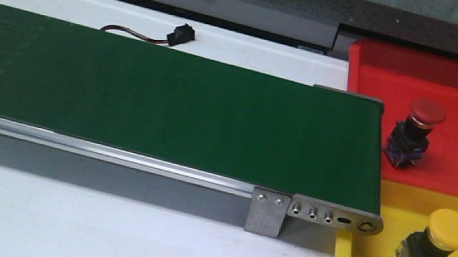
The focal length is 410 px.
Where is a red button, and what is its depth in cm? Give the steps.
Location: (425, 111)
Opposite edges: (410, 111), (445, 111)
Span in pixels = 445 - 410 = 35 px
Real span ~ 3.5 cm
Depth = focal length * real span / span in pixels = 410 * 3.5 / 35 = 41.0 cm
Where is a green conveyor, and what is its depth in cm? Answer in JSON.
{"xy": [92, 92], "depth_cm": 38.1}
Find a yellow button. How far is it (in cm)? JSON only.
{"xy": [451, 232], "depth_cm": 33.5}
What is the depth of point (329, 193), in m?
0.350
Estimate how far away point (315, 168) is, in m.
0.365
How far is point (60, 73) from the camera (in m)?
0.389
